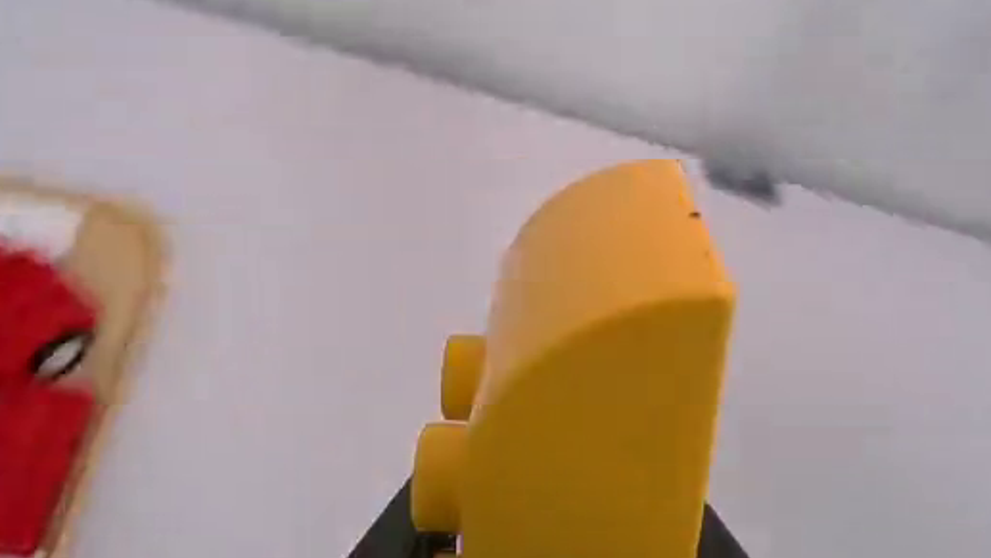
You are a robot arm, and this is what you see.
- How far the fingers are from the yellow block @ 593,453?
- around 3.2 cm
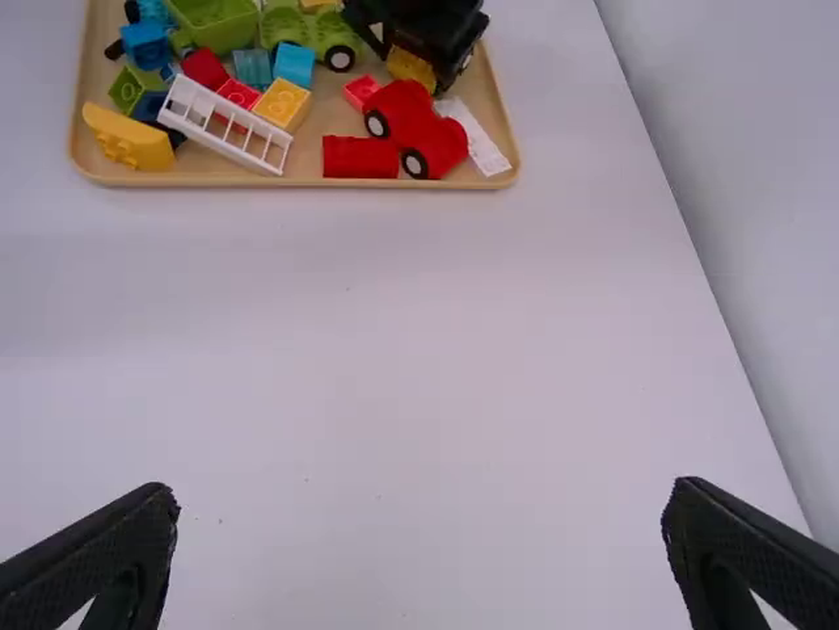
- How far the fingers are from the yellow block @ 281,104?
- around 42.1 cm
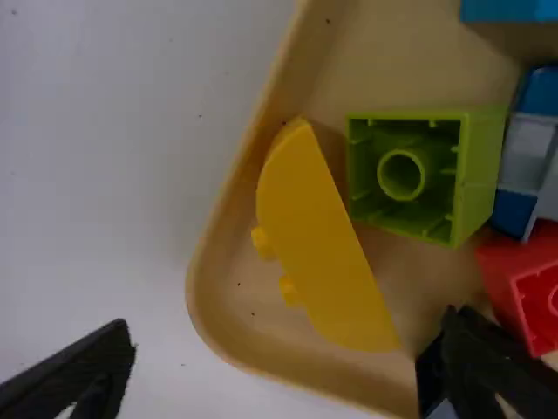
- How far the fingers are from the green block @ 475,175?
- around 6.4 cm
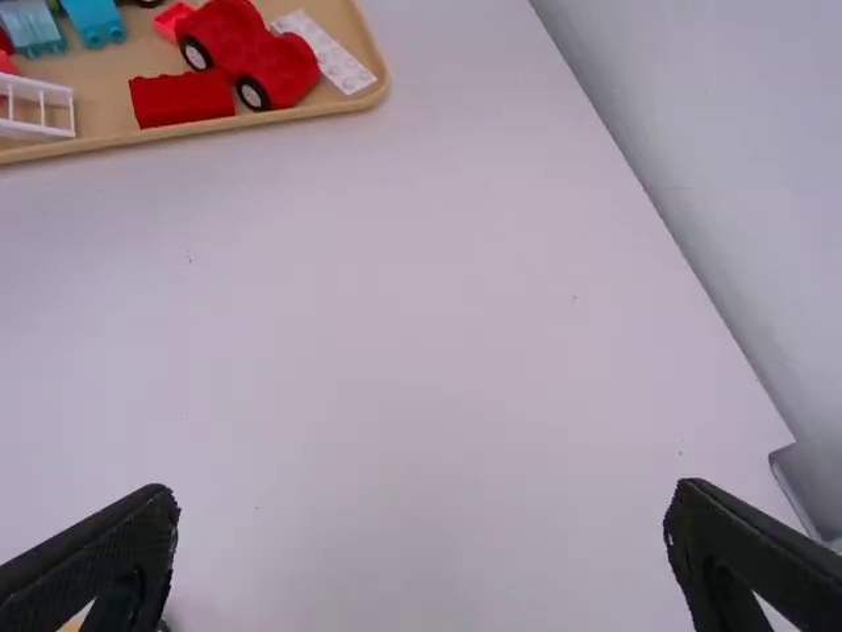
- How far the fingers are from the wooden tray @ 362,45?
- around 42.7 cm
